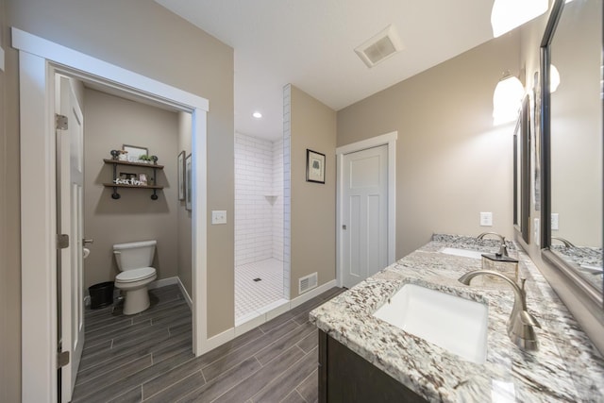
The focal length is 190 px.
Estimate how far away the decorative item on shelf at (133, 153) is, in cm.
253.9
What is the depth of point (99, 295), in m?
2.146
